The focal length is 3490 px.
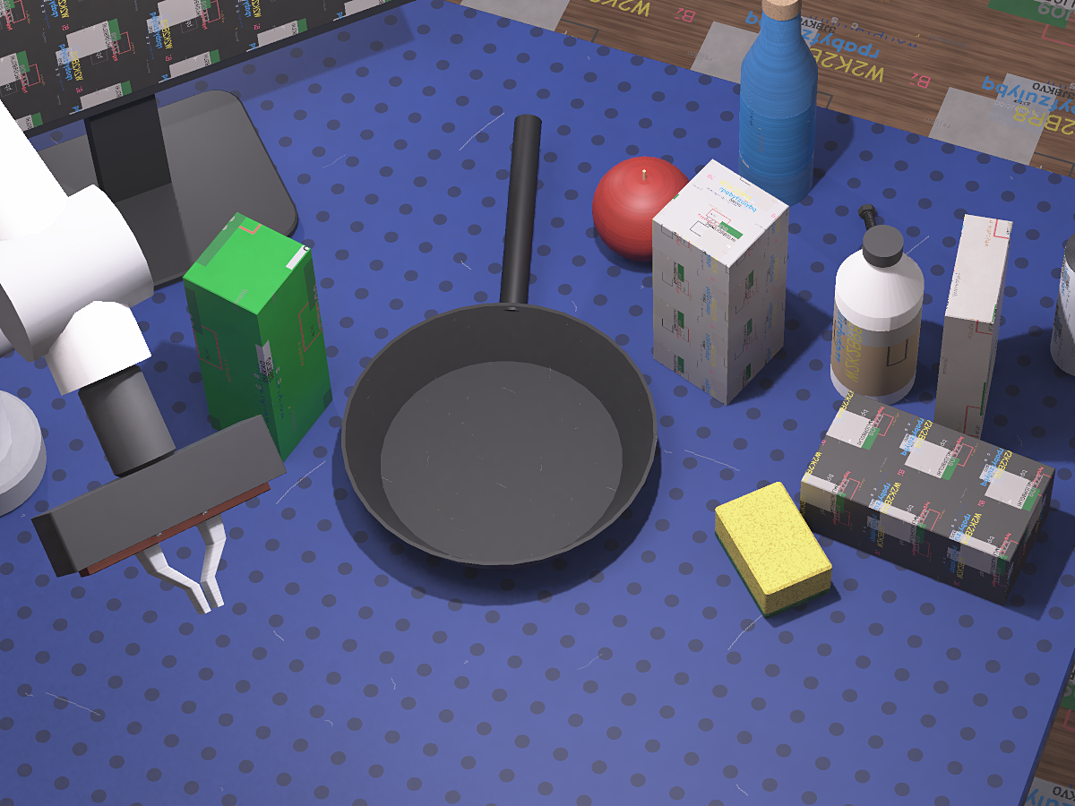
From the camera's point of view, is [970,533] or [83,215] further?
[970,533]

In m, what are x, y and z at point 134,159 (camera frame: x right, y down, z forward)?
(-0.322, -0.195, 2.792)

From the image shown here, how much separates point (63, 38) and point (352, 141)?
0.32 metres

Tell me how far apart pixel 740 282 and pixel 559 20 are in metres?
1.23

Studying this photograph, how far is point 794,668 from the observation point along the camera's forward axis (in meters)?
2.57

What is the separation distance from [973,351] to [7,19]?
755mm

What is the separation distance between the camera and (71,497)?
105.35 inches

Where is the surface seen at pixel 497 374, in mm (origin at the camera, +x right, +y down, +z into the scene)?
(-31, -22, 2722)

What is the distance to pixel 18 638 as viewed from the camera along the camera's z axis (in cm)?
260.6

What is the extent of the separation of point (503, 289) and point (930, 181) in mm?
370

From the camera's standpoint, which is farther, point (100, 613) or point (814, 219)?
point (814, 219)

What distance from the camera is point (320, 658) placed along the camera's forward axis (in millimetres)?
2588

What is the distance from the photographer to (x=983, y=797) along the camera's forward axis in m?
2.50

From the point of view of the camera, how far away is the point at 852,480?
258.4 cm

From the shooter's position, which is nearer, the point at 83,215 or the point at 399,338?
the point at 83,215

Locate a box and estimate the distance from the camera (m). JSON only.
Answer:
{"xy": [259, 331], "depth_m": 2.542}

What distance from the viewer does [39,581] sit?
263.4 cm

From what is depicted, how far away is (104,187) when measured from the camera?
9.195 ft
